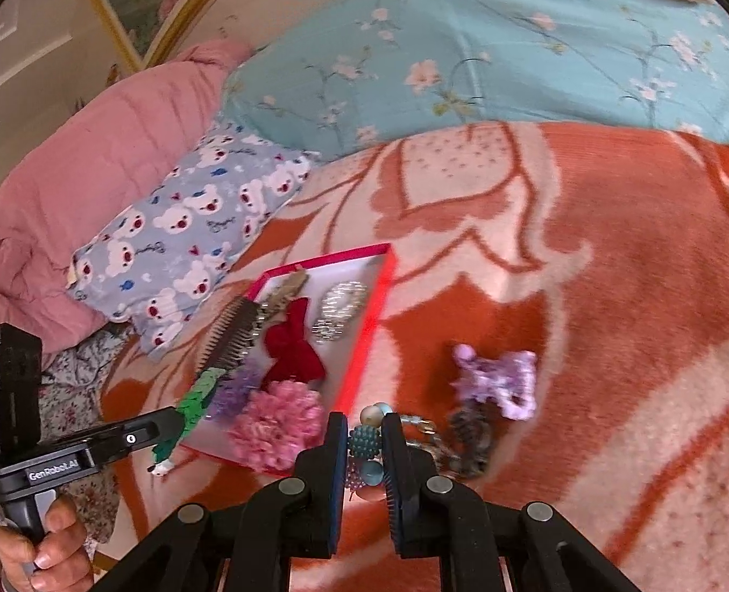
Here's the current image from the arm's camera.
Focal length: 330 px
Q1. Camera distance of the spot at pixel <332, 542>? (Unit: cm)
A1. Roughly 6.0 centimeters.

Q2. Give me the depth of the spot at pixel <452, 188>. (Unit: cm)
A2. The camera is 45.8 centimeters from the spot at pixel <452, 188>.

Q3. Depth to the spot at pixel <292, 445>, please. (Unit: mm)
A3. Maybe 228 millimeters.

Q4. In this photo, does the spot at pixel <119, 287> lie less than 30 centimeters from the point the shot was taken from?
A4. no

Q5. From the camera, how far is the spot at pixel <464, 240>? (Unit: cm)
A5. I'd estimate 38.6 centimeters.

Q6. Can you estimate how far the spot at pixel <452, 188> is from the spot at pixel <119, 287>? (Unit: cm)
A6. Roughly 59.5 centimeters in a straight line.

